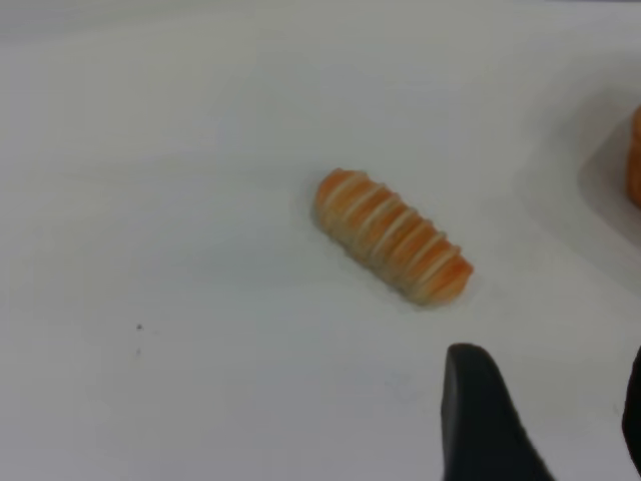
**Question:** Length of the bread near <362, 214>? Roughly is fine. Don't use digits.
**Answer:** fourteen centimetres

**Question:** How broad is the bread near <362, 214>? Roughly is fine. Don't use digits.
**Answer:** six centimetres

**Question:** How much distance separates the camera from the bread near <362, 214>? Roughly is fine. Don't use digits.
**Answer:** fifty centimetres

